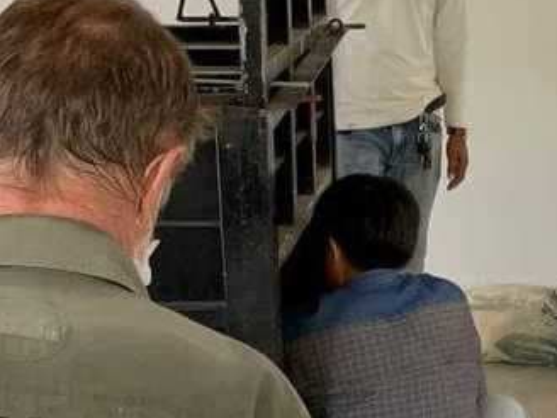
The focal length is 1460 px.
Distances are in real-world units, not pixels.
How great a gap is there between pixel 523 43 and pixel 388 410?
9.45 feet

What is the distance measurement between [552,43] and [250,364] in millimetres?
4314

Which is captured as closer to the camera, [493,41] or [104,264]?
[104,264]

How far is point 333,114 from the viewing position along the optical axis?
3.53 meters

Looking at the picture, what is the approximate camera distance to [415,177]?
417 centimetres

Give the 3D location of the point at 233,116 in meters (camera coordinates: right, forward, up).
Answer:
(-0.07, 2.27, 0.14)

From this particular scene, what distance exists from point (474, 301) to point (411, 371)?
8.55 feet

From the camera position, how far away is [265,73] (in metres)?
2.30

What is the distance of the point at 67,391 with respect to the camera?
1.24m

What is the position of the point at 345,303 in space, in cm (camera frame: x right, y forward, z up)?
(13, 279, -18)

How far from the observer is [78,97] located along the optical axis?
1.32m

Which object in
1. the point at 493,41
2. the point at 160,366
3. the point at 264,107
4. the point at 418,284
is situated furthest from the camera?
the point at 493,41

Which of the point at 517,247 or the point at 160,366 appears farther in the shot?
the point at 517,247

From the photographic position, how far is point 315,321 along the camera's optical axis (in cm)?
279

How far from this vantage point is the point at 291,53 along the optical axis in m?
2.69

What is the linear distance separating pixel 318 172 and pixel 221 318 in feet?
3.07

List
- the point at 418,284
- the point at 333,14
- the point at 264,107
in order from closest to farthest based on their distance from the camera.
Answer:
the point at 264,107 → the point at 418,284 → the point at 333,14

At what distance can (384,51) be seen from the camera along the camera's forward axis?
13.4 ft

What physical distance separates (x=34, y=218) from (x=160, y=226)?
1114 mm

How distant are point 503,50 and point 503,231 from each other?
692 mm

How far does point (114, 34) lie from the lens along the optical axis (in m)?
1.37

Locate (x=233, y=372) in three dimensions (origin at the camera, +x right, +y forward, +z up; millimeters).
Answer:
(-39, 1275, -143)

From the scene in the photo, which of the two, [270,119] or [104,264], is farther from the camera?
[270,119]
